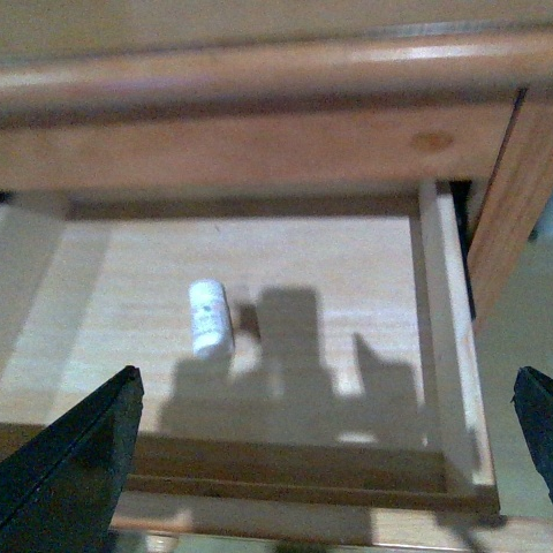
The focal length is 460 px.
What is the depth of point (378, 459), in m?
0.301
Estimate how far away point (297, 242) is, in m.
0.397
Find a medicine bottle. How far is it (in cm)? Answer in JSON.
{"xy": [210, 319], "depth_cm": 32.0}
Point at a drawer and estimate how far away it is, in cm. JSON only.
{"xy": [444, 347], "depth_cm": 28.6}
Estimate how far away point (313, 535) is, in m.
0.186
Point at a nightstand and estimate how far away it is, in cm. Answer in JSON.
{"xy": [266, 138], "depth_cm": 23.8}
